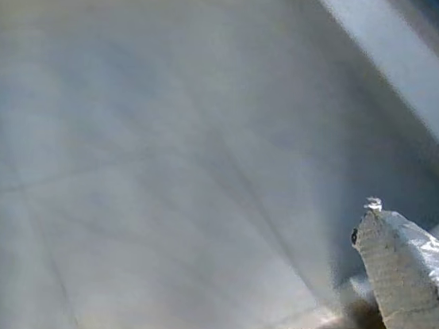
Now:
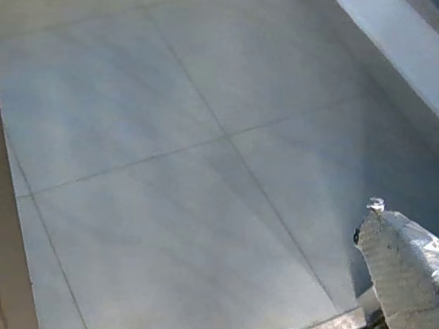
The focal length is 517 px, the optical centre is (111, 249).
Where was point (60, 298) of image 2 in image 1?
[49, 289]
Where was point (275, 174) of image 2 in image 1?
[261, 170]
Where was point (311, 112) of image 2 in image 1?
[296, 111]
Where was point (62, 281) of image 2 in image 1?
[51, 273]
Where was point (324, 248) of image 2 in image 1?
[307, 244]
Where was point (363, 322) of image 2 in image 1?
[340, 313]
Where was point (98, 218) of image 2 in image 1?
[87, 211]
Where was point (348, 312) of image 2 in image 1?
[326, 304]
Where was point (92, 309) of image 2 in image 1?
[80, 300]
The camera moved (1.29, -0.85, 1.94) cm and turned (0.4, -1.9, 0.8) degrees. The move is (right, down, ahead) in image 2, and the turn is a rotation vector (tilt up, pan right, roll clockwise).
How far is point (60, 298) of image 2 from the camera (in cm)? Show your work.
Match in image 1: (49, 289)
Lens distortion: small
Without the rotation = (49, 289) rotated by (-0.4, 1.9, -0.8) degrees = (67, 293)
Shift in x = 67 - 60 = 7 px, too small to triangulate
Depth by eye: about 120.6 cm
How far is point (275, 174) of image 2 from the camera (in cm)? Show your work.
Match in image 1: (261, 170)
Lens distortion: small
Without the rotation = (261, 170) rotated by (-0.4, 1.9, -0.8) degrees = (278, 171)
Shift in x = 278 - 275 = 3 px, too small to triangulate
Depth by eye: about 140.8 cm
